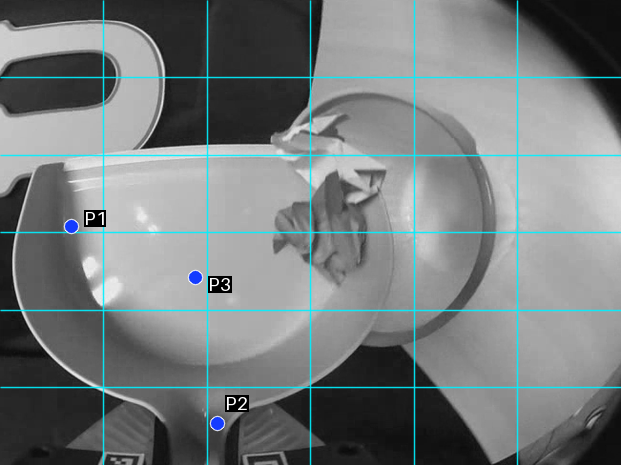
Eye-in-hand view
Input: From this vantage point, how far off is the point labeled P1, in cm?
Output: 12.9 cm
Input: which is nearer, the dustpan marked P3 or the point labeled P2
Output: the point labeled P2
